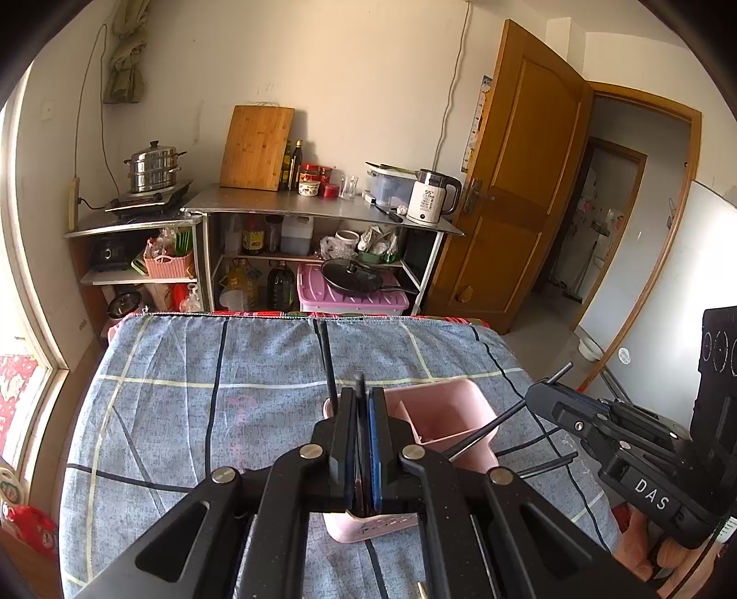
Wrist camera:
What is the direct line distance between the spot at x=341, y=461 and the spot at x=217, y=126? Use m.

~1.565m

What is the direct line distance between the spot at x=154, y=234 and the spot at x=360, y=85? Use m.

~1.220m

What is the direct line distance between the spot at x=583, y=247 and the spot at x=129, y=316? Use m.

~4.169m

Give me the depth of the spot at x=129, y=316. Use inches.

~15.7in

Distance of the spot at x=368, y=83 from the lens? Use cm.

~106.0cm

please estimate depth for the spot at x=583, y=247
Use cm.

~277.5cm

